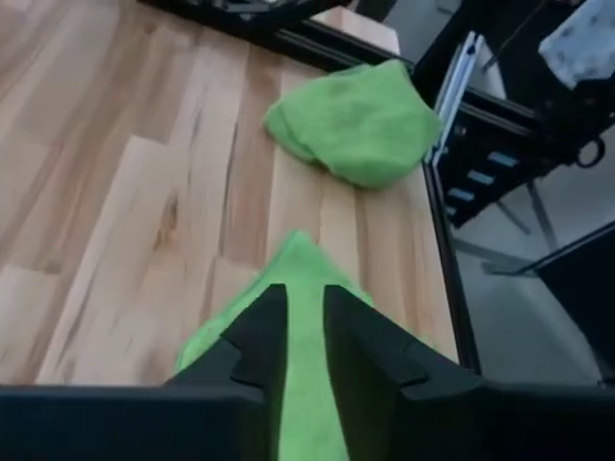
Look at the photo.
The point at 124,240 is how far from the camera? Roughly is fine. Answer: Roughly 298 mm
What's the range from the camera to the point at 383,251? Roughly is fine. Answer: Roughly 403 mm
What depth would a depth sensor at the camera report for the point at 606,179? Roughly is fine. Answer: Roughly 2245 mm
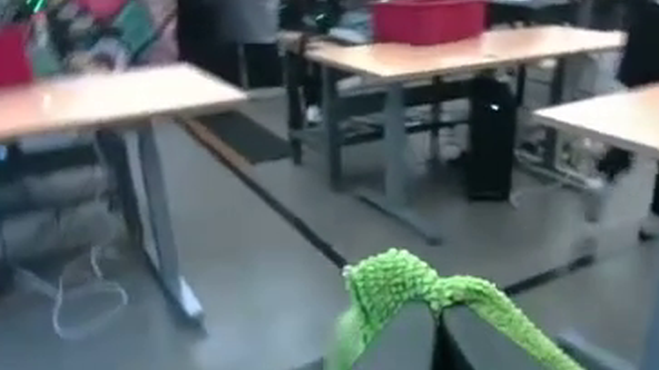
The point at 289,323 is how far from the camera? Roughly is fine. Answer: Roughly 2403 mm
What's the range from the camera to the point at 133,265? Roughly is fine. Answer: Roughly 2913 mm
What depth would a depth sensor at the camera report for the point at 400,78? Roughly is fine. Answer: Roughly 2741 mm
